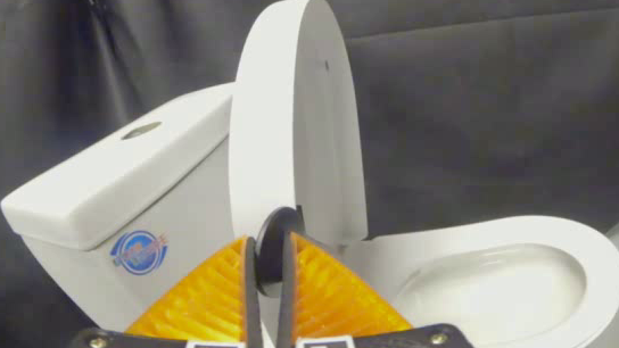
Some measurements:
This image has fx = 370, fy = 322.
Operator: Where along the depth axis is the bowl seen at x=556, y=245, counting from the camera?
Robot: approx. 43.8 cm
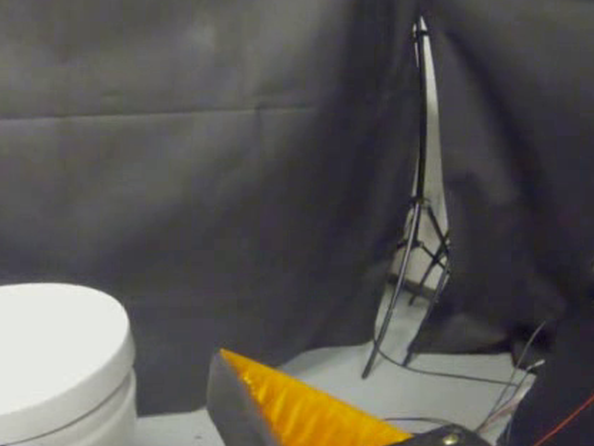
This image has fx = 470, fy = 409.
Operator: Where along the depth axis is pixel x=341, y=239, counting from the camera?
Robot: approx. 104.3 cm
